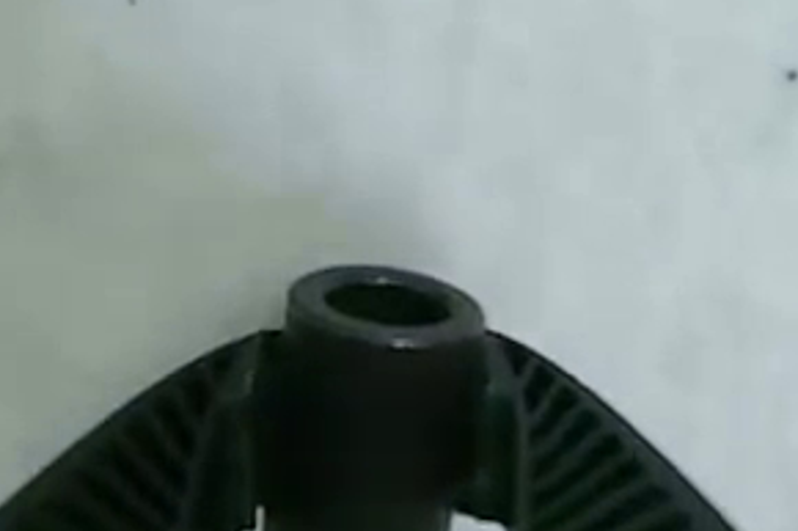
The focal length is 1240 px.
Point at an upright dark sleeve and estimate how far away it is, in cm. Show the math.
Pixel: (364, 502)
Opposite edges: (257, 471), (488, 471)
Apparent size = 488 - 257 = 231 px
True size: about 2.2 cm
Depth = focal length * true size / apparent size = 1240 * 2.2 / 231 = 11.8 cm
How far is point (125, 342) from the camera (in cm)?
13.1
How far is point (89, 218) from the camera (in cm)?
12.8
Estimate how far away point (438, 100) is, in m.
0.125
